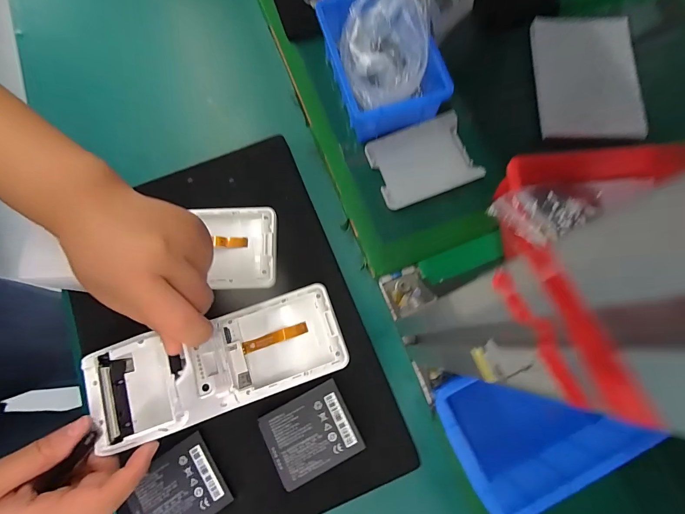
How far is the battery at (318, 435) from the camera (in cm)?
29.2
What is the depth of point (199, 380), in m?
0.272
